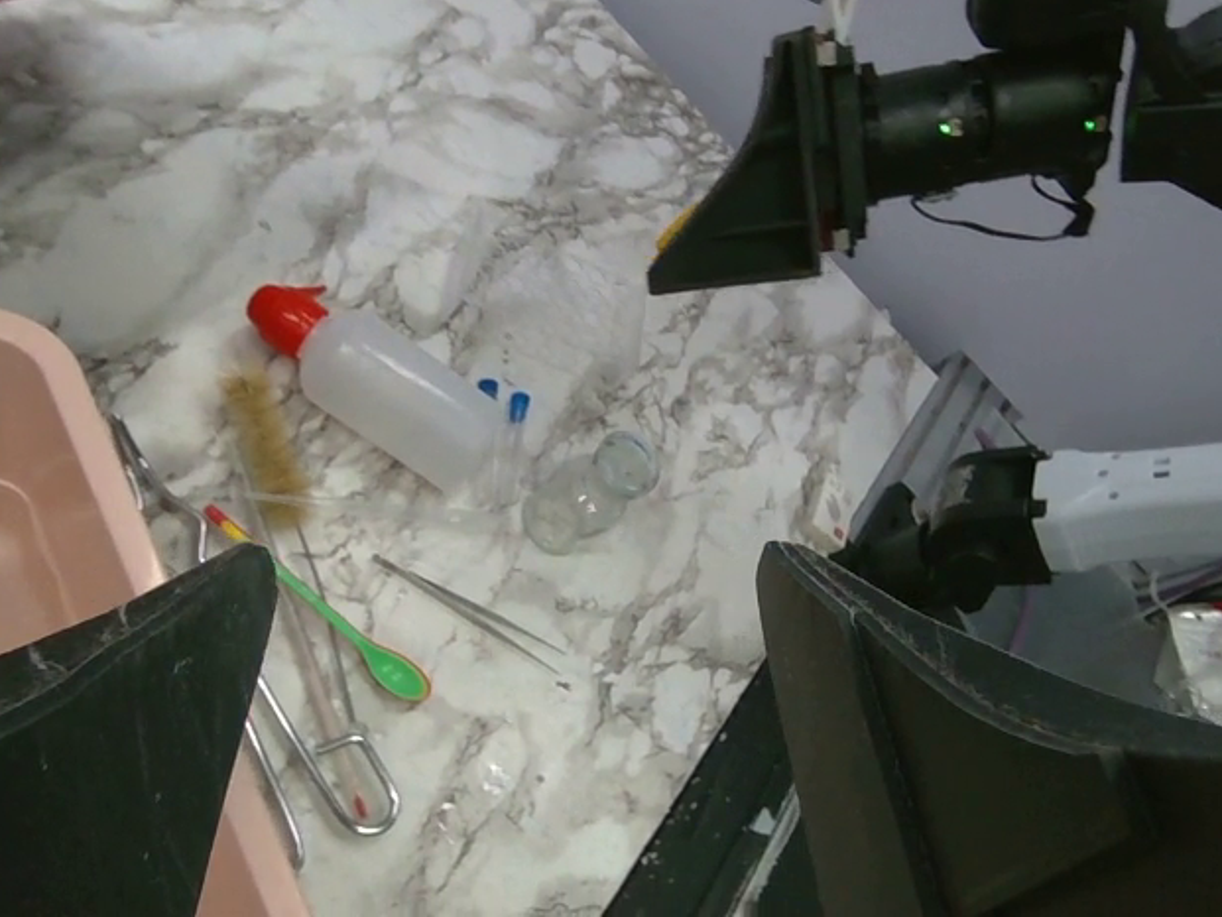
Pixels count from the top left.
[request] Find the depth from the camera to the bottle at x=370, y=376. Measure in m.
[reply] 0.456
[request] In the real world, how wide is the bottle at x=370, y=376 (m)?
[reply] 0.058
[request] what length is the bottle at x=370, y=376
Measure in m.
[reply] 0.154
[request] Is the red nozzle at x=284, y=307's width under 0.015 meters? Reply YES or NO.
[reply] NO
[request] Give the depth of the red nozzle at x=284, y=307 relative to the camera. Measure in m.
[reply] 0.455
